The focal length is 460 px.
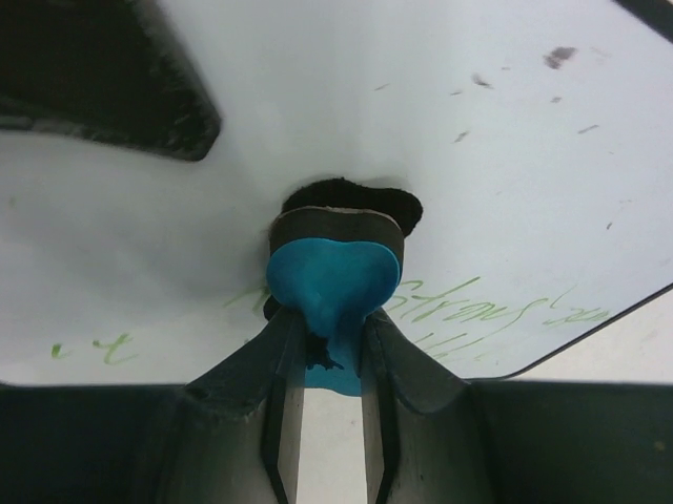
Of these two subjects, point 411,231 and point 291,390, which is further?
point 411,231

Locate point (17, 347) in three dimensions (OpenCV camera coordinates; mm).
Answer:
(-118, 35, 168)

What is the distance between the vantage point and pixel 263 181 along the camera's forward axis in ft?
0.397

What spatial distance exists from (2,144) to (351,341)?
96 mm

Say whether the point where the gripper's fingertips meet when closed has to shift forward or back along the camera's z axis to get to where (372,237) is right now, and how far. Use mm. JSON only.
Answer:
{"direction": "back", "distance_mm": 35}

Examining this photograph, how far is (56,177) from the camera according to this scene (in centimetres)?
11.0

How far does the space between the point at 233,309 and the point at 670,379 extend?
44.3cm

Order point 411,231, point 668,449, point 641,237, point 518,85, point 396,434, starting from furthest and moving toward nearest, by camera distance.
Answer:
point 641,237, point 411,231, point 518,85, point 396,434, point 668,449

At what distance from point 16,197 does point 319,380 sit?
0.095 m

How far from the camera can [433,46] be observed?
99 mm

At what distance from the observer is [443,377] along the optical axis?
0.083m

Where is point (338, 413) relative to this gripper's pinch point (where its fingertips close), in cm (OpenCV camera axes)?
(0.2, 7.6, 11.8)

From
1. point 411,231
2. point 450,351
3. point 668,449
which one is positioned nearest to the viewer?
point 668,449

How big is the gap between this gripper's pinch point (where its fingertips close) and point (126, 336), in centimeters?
8.3

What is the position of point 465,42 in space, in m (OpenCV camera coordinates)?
(0.028, -0.046, 0.100)

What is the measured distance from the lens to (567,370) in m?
0.349

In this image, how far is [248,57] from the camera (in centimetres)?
9.2

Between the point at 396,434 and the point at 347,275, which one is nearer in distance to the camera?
the point at 396,434

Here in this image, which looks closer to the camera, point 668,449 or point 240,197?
point 668,449

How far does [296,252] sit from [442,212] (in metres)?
0.057

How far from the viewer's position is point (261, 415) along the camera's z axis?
7.0 centimetres

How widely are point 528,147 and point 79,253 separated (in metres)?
0.133

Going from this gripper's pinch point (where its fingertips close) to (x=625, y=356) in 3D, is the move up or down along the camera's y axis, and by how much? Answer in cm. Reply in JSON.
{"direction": "down", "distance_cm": 7.0}

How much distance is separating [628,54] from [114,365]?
8.17 inches

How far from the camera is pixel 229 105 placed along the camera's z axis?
100mm

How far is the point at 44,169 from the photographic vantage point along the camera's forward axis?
0.351 ft

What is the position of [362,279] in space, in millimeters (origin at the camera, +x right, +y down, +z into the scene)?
(7, 7, 117)
